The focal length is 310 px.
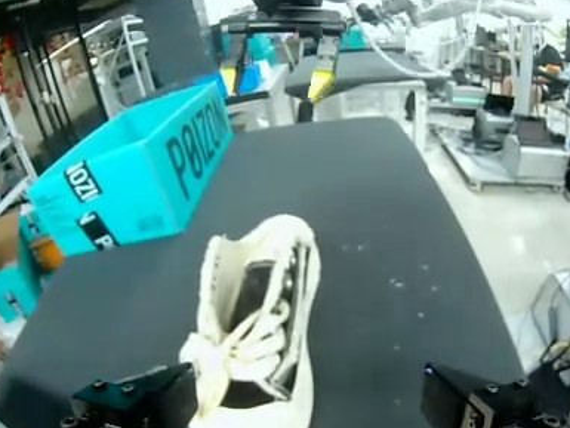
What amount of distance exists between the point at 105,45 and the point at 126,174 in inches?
147.56

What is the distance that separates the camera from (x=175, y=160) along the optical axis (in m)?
0.468

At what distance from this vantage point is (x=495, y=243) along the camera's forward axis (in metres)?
1.292

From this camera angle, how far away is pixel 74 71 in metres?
2.241

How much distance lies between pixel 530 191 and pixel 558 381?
1425 millimetres

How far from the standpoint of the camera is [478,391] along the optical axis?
0.062m

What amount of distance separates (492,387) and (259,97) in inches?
57.79

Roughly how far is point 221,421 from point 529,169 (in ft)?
6.924

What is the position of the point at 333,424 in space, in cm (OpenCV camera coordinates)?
(3.6, 16.1, 20.0)

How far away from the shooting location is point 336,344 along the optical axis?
10.29 inches

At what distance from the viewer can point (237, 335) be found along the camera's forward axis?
193mm

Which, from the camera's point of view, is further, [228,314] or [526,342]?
[526,342]

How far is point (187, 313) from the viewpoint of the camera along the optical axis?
0.326 metres

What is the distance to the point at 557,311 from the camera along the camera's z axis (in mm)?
654

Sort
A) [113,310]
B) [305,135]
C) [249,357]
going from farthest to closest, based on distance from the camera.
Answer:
[305,135] > [113,310] > [249,357]

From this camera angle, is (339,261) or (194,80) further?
(194,80)

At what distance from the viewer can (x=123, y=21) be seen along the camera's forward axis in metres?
2.667

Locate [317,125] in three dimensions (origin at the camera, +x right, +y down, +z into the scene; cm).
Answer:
(7.7, -22.0, 74.9)

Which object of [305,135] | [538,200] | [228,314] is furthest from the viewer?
[538,200]

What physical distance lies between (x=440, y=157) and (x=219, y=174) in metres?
1.941

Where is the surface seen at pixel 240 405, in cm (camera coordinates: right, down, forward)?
(-3.1, 12.3, 17.6)

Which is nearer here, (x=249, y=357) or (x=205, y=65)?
(x=249, y=357)

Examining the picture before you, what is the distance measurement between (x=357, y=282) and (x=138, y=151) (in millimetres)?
319
